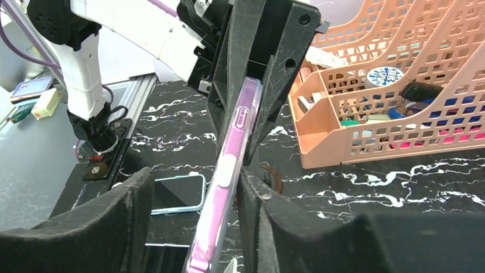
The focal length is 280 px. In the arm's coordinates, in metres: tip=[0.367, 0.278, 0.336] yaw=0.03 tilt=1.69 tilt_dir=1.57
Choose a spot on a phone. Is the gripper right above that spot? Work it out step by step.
Phone: at (180, 191)
Spot straight below the gripper: below the picture
Offset right in the picture ≈ -0.123 m
Offset up in the picture ≈ 0.232 m
Picture right, in the arm's axes = (cos(yaw), sin(yaw)) = (cos(0.03), sin(0.03)) = (1.000, 0.030)
Picture up, in the arm's axes = (-sin(yaw), cos(yaw)) = (-0.030, 1.000)
Move = offset right × picture right + offset up × picture up = -0.123 × (1.000, 0.030) + 0.232 × (-0.030, 1.000) = (-0.130, 0.228) m
New position = tip + move = (0.367, 0.278) + (-0.130, 0.228) = (0.237, 0.506) m
Length of the move = √((-0.130)² + 0.228²) = 0.262 m
Lined up (within 0.02 m)? 0.262 ≥ 0.02, so no
